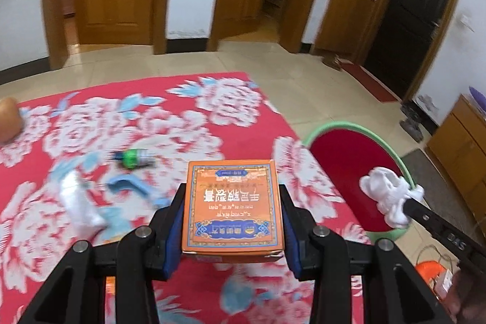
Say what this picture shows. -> A robot gripper is holding an orange box over a table with a floral cloth in a room with a tiled floor.
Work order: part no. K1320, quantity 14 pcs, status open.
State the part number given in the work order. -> The part number is K1320.
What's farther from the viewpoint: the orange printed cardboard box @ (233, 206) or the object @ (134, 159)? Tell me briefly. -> The object @ (134, 159) is further away.
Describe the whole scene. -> A black gripper holds an orange printed box above a table covered with a red floral cloth, where a few small items lie. Beside the table, a second gripper holds something white over a round, green-rimmed container. Wooden doors and a tiled floor are visible in the background.
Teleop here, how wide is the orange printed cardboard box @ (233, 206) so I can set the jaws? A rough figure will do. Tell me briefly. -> Looks like 0.04 metres.
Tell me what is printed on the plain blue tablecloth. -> The cloth is red, with large pale flowers.
